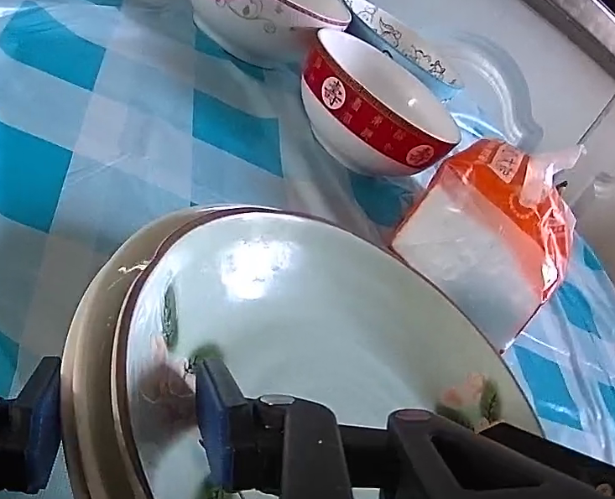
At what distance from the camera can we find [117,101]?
0.886 feet

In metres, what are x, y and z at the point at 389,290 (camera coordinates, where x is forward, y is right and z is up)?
(0.219, 0.030, -0.014)

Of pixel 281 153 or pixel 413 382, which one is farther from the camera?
pixel 281 153

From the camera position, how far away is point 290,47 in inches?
14.73

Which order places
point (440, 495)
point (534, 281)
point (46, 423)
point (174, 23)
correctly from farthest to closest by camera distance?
point (174, 23) > point (534, 281) > point (46, 423) > point (440, 495)

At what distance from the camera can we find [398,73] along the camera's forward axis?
1.337ft

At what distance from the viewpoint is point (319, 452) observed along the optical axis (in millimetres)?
86

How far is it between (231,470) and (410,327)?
130 mm

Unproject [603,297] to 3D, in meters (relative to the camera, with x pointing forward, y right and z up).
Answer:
(0.521, 0.276, -0.045)

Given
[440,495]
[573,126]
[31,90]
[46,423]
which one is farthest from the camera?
[573,126]

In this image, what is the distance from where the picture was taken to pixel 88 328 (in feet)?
0.416

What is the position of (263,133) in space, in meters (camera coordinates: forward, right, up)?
(0.333, -0.023, 0.063)

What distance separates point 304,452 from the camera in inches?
3.39

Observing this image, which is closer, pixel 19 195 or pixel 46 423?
pixel 46 423

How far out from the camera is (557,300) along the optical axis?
443mm

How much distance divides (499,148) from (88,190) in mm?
230

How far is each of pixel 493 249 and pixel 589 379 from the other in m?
0.167

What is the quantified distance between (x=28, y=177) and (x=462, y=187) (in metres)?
0.204

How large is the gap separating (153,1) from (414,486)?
375mm

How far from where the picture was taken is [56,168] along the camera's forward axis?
21.3 cm

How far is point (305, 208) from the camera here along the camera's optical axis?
305mm

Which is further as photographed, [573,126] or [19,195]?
[573,126]

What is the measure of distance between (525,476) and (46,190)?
7.13 inches
